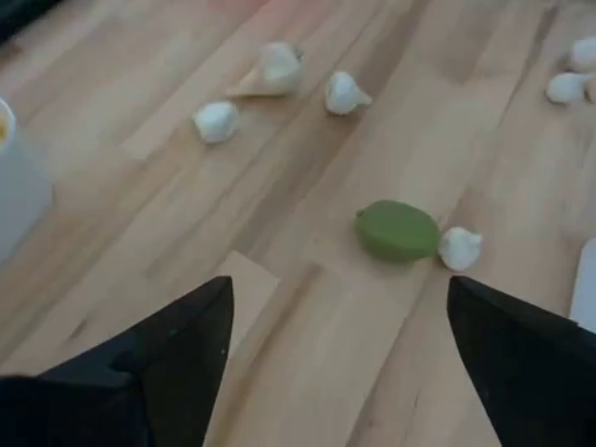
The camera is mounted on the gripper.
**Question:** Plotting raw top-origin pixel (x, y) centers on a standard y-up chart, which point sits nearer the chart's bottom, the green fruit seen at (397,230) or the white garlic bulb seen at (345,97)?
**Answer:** The white garlic bulb

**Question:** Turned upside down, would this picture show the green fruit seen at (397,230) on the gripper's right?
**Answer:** No

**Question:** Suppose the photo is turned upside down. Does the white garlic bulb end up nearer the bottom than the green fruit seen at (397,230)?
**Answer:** Yes

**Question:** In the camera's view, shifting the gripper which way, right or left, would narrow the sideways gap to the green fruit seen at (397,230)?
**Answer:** Right

